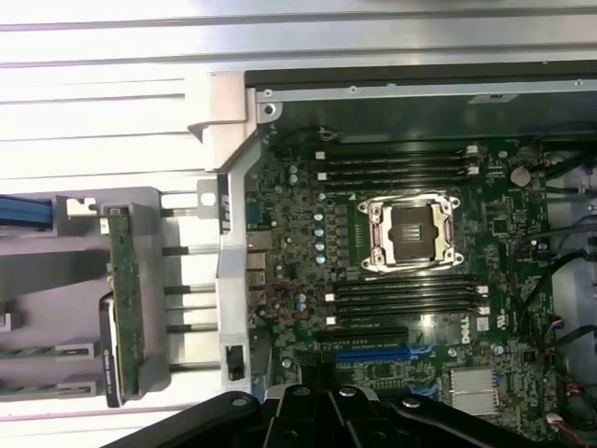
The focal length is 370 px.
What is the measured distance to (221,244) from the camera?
0.227m

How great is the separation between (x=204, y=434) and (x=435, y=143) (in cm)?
34.7

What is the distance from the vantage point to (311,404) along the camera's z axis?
3.95 inches

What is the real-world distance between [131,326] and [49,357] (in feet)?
0.381

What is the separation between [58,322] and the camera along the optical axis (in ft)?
1.187

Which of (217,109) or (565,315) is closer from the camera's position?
(217,109)

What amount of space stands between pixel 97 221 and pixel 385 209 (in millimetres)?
287

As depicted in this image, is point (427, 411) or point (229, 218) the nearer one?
point (427, 411)

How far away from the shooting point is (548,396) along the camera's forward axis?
36.7cm

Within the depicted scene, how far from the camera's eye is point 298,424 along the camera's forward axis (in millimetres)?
88

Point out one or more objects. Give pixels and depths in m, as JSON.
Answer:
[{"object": "square socket", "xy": [411, 234], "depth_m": 0.363}]

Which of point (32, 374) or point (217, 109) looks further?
point (32, 374)

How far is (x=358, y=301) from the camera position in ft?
1.184

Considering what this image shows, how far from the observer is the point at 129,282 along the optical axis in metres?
0.324

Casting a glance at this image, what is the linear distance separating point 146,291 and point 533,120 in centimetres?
38.9

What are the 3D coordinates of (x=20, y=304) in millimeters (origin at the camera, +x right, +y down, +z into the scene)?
(-276, 76, 362)

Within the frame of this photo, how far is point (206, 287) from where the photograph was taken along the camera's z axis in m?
0.379

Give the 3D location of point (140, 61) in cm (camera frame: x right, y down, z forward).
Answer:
(-16.6, -17.6, 38.3)
